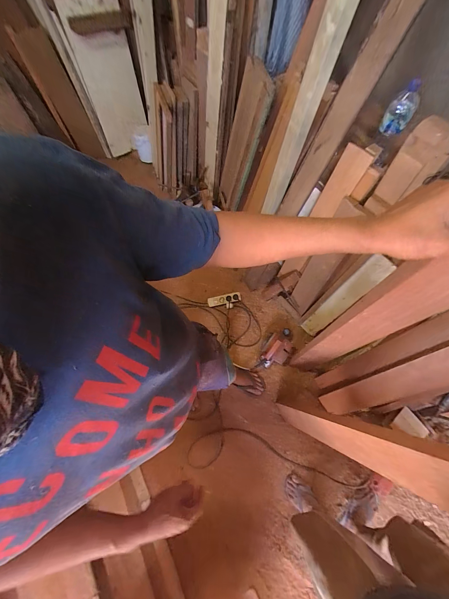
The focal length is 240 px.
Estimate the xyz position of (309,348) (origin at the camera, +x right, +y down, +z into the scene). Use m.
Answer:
(0.336, 0.193, 0.947)

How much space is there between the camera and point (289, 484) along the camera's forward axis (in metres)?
1.170

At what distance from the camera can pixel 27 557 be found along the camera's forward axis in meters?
0.348

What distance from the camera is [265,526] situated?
112.6 centimetres

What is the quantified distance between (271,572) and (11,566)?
4.002 ft

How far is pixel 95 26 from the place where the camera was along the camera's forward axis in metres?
1.457

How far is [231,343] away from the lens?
4.750 feet

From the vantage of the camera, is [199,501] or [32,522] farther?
[199,501]

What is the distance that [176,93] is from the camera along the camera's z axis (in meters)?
1.379

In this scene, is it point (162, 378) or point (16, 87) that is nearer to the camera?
point (162, 378)

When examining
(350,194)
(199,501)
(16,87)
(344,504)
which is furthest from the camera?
(16,87)

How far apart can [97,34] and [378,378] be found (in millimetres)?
2452

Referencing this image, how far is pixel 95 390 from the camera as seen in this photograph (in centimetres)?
22.1

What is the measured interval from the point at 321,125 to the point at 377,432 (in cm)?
98.5

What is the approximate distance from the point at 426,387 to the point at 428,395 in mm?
144

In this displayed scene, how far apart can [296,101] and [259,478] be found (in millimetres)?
1681

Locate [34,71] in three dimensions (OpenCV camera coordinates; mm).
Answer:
(-1259, -1510, 1597)

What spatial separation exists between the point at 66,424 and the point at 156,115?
1.869m

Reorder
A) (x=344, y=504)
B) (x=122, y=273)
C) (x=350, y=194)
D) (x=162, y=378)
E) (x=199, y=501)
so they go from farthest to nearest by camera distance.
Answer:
(x=344, y=504) > (x=350, y=194) > (x=199, y=501) > (x=162, y=378) > (x=122, y=273)

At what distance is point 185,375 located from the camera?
0.430 meters

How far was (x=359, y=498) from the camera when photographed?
3.543ft

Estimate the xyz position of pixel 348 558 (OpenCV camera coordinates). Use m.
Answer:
(0.327, 0.684, 0.636)
